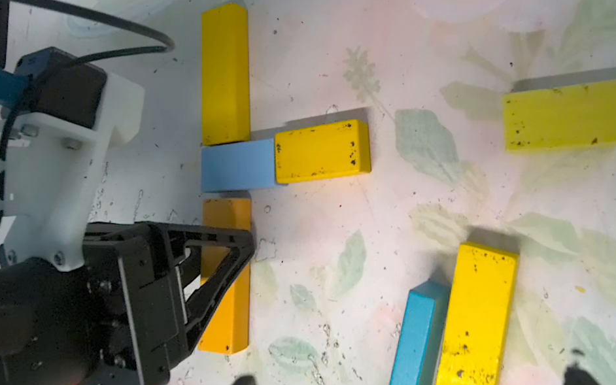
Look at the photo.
Of the teal plank at (412, 344) and the point at (288, 341), the more distant from the viewpoint is the point at (288, 341).
From the viewpoint of this photo, the point at (153, 240) is 225 mm away.
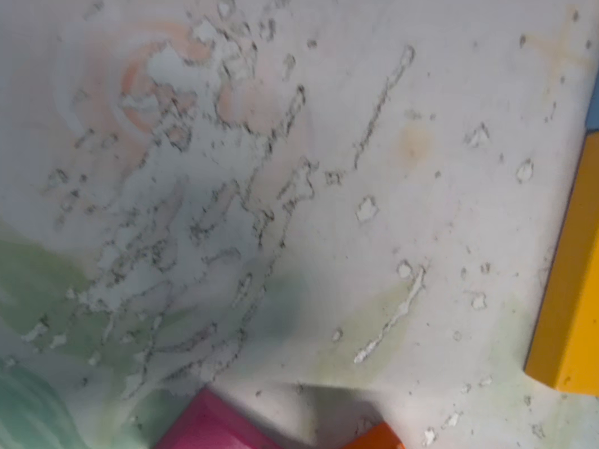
Of the point at (508, 427) and the point at (244, 200), the more distant from the viewpoint is the point at (508, 427).
From the viewpoint of this photo, the point at (209, 221) is 120 mm away.
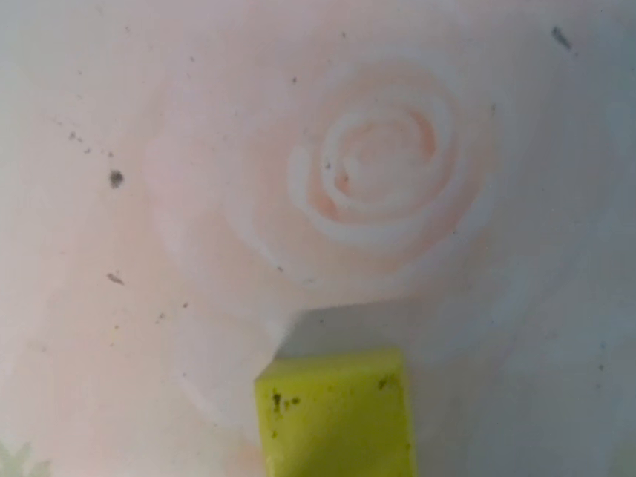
Of the yellow-green block at (338, 446) and the point at (148, 196), the more distant from the viewpoint is the point at (148, 196).
From the viewpoint of this photo, the point at (477, 223) is 100 mm away.
